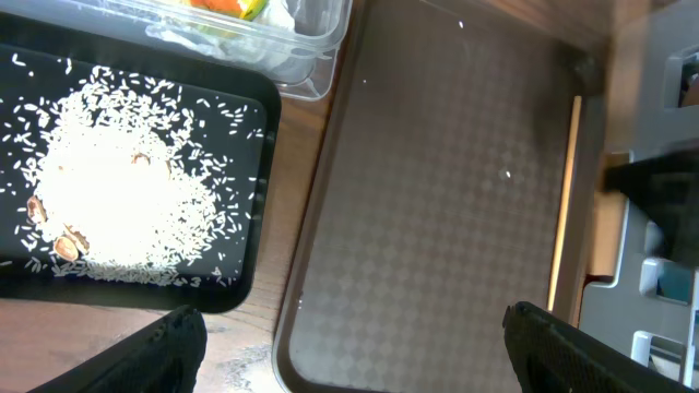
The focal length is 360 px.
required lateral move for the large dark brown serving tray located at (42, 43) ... left
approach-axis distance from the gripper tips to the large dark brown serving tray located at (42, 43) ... 0.22 meters
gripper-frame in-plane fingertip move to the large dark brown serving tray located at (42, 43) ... 0.24 meters left, then 0.06 meters up
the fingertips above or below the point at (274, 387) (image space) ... above
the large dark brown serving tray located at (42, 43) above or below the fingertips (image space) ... above
